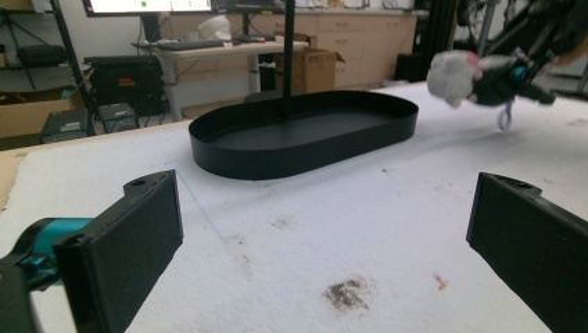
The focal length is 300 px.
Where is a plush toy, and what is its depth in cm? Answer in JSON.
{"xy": [487, 79], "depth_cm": 33.6}
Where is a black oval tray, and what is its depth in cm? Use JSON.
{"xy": [271, 139], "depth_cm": 36.3}
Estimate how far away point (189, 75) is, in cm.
220.3
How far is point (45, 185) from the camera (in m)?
0.270
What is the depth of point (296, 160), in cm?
27.8
